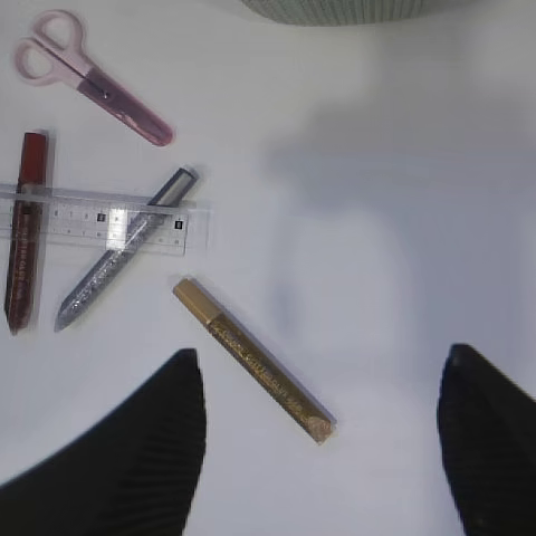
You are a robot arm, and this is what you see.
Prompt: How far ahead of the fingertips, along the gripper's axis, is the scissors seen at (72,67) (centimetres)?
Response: 28.4 centimetres

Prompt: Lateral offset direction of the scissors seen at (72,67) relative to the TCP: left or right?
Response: left

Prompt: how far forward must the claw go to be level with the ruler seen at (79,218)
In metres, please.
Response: 0.227 metres

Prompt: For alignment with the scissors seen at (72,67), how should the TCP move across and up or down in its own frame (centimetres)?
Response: left 15.6 centimetres, up 3.0 centimetres

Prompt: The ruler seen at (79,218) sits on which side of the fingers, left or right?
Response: left

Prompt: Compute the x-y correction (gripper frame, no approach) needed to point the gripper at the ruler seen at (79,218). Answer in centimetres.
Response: left 14.6 centimetres, down 5.4 centimetres

